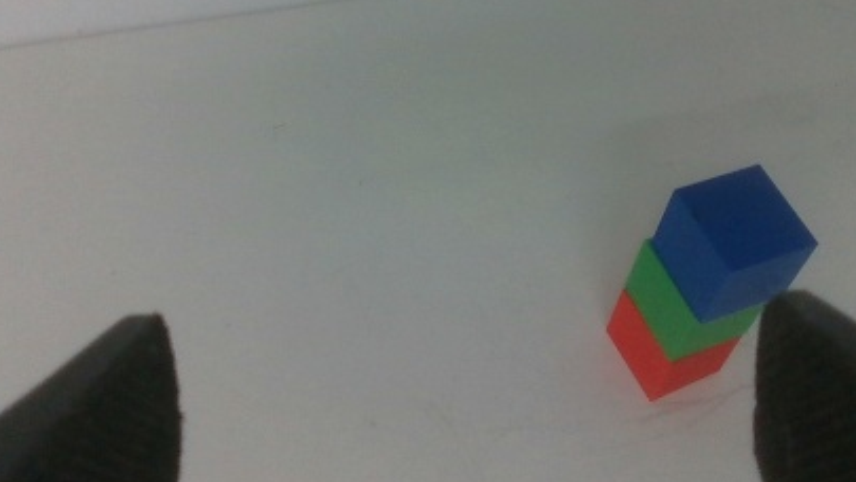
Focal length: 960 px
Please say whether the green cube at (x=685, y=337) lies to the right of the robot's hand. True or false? true
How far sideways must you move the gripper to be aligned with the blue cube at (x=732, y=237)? 13 centimetres to the right, approximately.
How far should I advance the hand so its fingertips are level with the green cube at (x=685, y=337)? Roughly 31 centimetres.
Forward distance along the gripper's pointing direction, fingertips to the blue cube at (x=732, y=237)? 29 centimetres in the pointing direction.
